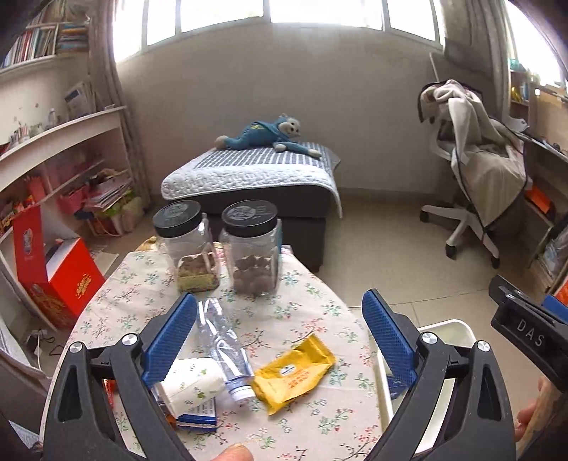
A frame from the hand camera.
Prompt: Estimate the camera's range to the surface at (x=189, y=361). Use millimeters. A rough figure will do.
Response: That's 224 mm.

Prompt: What's the depth of the surface at (x=155, y=160) in this frame? Use millimeters. A rough figure will do.
Response: It's about 1188 mm away.

Prompt: Am I right that the surface at (x=339, y=286) is closer to the camera than the jars located at (x=252, y=259), or not?
Response: no

Prompt: Which is the far one, the bench located at (x=302, y=305) or the tube located at (x=192, y=385)?
Response: That's the bench.

Prompt: the surface at (x=323, y=106) further than 660 mm from cam
Response: yes

Prompt: I want to know how far the surface at (x=358, y=229) is from the camera. Use millimeters. A rough figure will do.
Response: Its depth is about 1040 mm.

